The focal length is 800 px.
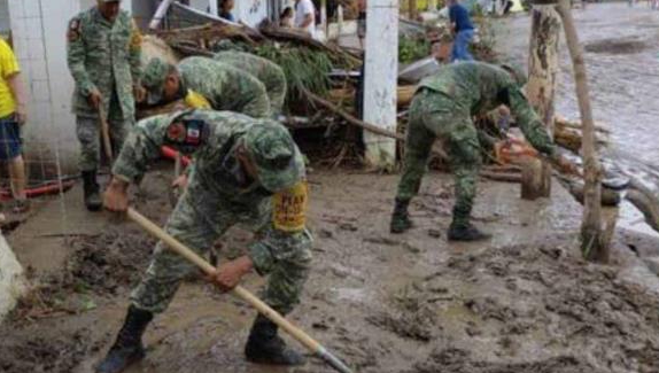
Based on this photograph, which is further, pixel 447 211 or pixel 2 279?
pixel 447 211

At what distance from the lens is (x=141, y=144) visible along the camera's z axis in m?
3.30

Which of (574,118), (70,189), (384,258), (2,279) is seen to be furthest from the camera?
(574,118)

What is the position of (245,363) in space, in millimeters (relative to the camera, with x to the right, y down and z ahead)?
(-408, 854, 3860)

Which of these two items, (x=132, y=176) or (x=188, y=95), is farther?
(x=188, y=95)

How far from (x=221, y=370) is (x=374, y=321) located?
99 centimetres

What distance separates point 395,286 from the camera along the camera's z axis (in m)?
5.06

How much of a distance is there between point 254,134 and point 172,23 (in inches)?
255

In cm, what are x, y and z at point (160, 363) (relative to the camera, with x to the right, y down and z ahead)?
(-81, 85, 383)

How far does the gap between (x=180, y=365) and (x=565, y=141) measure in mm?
7019

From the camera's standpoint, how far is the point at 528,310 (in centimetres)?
462

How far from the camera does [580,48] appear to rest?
5.40 meters

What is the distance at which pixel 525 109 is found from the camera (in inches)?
219

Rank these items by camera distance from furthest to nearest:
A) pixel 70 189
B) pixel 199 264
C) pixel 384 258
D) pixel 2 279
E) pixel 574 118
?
pixel 574 118
pixel 70 189
pixel 384 258
pixel 2 279
pixel 199 264

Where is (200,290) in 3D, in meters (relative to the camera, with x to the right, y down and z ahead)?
(-0.77, 0.62, 4.77)

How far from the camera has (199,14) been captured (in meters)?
9.10

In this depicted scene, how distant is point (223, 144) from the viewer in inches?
131

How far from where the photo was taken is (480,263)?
5.38m

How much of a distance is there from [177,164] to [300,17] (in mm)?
7848

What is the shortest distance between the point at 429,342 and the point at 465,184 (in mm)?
1916

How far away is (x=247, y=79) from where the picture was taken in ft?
16.4

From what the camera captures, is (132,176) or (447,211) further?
(447,211)

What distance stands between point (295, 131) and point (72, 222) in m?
3.14
